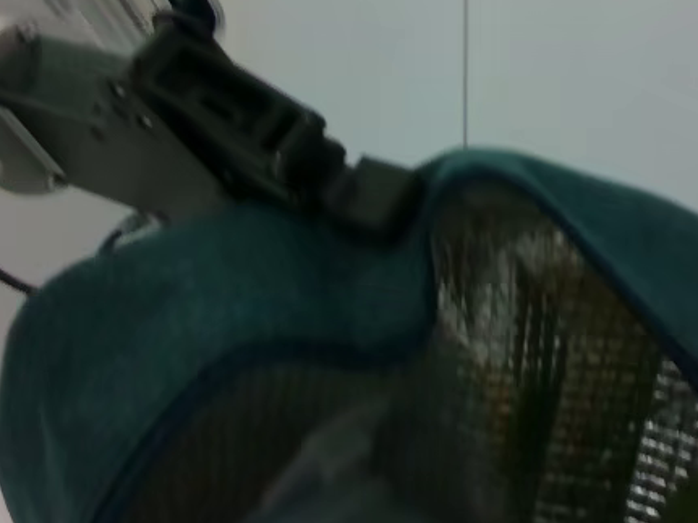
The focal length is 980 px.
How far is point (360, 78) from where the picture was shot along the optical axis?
76.2 cm

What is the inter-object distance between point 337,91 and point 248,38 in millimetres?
189

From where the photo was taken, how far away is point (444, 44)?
2.147 ft

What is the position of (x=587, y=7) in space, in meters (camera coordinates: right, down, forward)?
(0.130, -0.139, 0.528)

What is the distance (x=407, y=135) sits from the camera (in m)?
0.710

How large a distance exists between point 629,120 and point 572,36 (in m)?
0.065

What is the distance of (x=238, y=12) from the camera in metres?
0.964

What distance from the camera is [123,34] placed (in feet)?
1.119

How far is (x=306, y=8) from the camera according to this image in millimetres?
833

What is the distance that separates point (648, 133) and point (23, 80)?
1.061 feet

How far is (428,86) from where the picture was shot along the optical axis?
67.8cm

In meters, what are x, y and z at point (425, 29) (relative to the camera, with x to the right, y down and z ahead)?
(0.053, -0.160, 0.675)

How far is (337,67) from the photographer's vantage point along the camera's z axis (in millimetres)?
796

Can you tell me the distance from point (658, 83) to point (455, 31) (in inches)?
7.32

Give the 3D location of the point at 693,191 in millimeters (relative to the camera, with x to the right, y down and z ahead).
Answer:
(170, -34, 475)

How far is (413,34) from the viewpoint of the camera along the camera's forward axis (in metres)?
0.688
